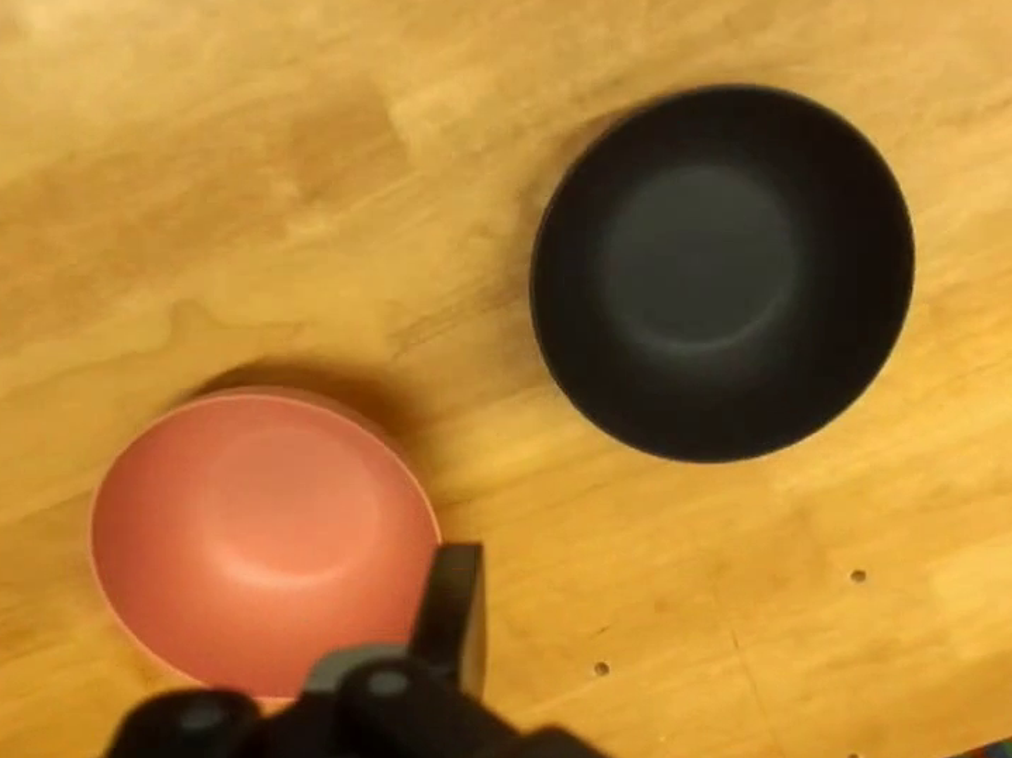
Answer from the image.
Bucketing x into two bins where bin 0 is the left half, which does the peach bowl near [261, 514] fall in, column 1 or column 0?
Answer: column 0
Relative to the black bowl near [724, 251], is the camera's pointing error a leftward one?
Answer: yes
